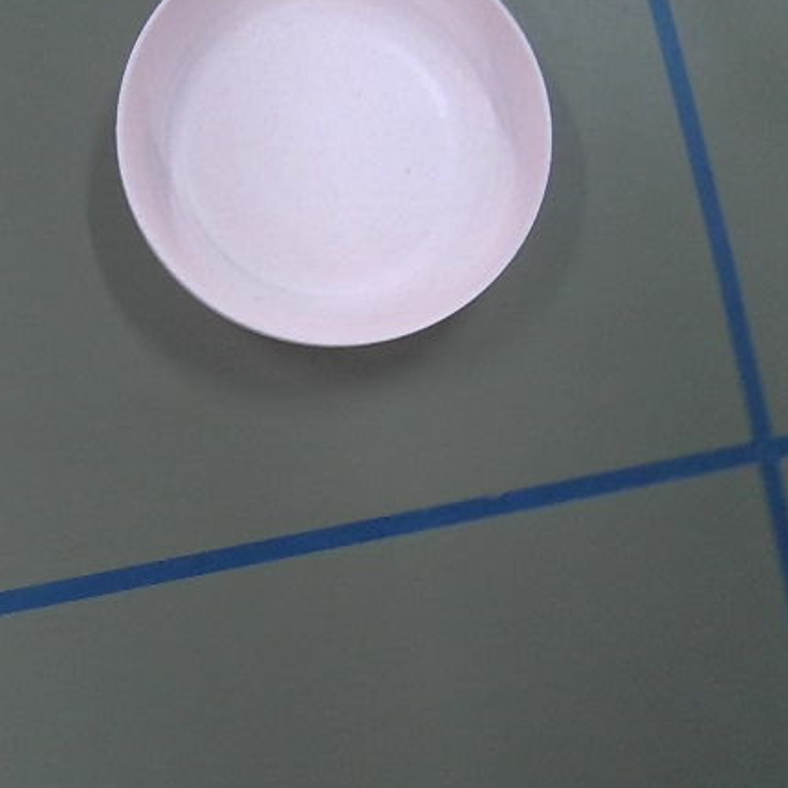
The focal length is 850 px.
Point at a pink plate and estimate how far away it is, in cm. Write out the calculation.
Pixel: (336, 105)
Opposite edges: (118, 138), (550, 138)
Size in pixels = 550 - 118 = 432 px
Actual size ≈ 19.6 cm
Depth = focal length * actual size / size in pixels = 850 * 19.6 / 432 = 38.6 cm
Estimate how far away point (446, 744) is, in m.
0.374
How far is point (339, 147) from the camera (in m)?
0.397
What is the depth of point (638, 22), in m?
0.423
